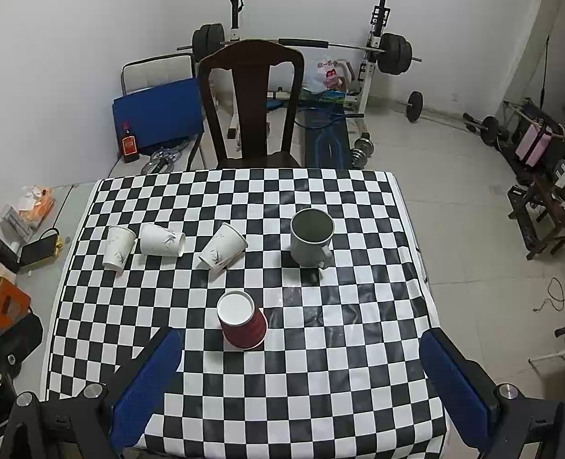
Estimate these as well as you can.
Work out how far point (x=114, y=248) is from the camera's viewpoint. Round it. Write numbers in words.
Fifty-seven centimetres
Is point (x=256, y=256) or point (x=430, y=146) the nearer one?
Point (x=256, y=256)
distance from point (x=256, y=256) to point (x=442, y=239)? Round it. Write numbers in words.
One hundred forty-three centimetres
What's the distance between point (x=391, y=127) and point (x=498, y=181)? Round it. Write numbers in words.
One hundred eleven centimetres
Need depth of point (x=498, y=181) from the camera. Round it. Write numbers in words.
Two hundred one centimetres
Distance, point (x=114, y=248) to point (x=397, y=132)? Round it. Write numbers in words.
Two hundred thirty-eight centimetres
